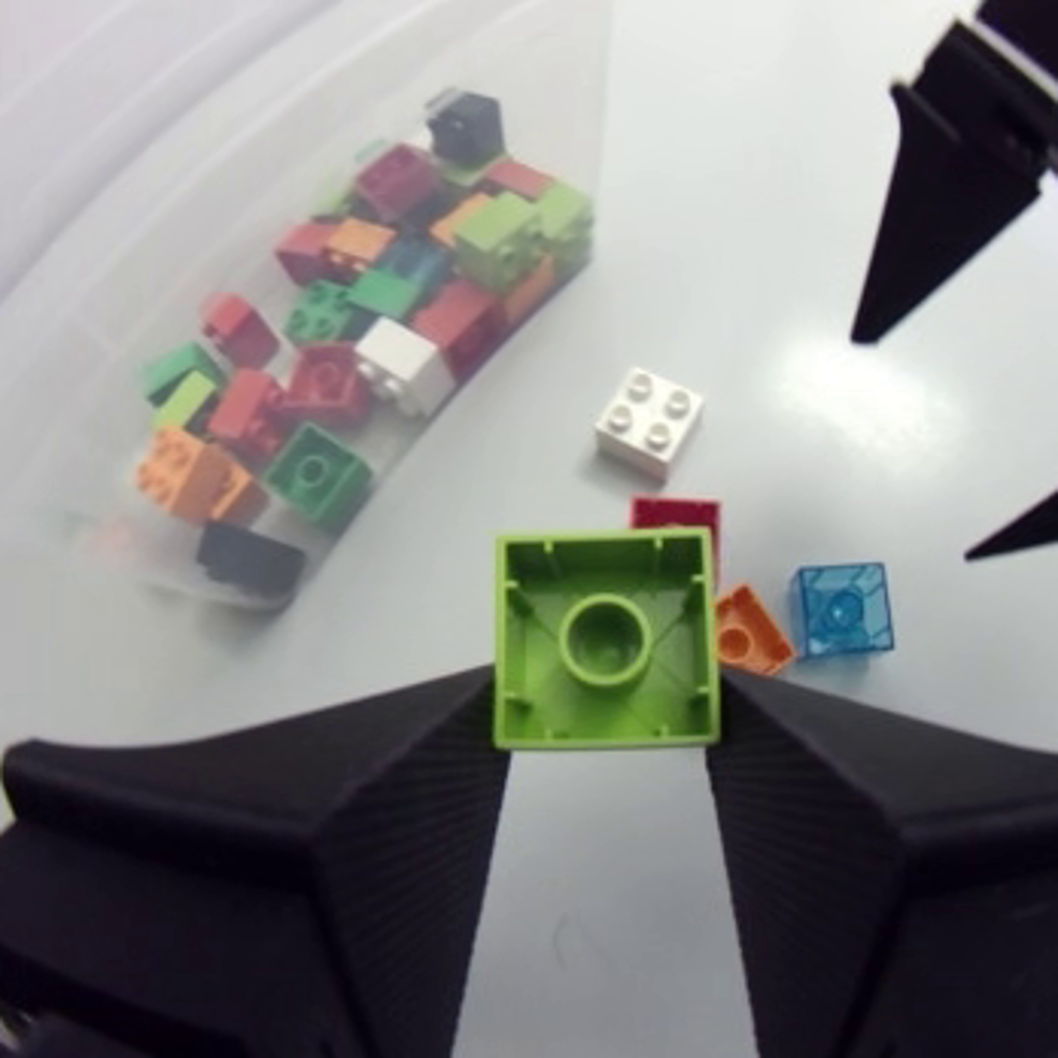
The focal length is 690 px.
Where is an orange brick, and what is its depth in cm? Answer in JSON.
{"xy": [186, 469], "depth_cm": 16.6}
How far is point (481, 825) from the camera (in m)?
0.088
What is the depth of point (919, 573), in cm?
24.8
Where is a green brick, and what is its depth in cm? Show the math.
Location: (606, 606)
Edge pixels: (606, 533), (606, 746)
Apparent size = 746 - 533 = 213 px
True size ≈ 3.3 cm
Depth = focal length * true size / apparent size = 690 * 3.3 / 213 = 10.7 cm
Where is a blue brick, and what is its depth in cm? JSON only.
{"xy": [840, 606], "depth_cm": 22.7}
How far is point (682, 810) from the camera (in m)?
0.221
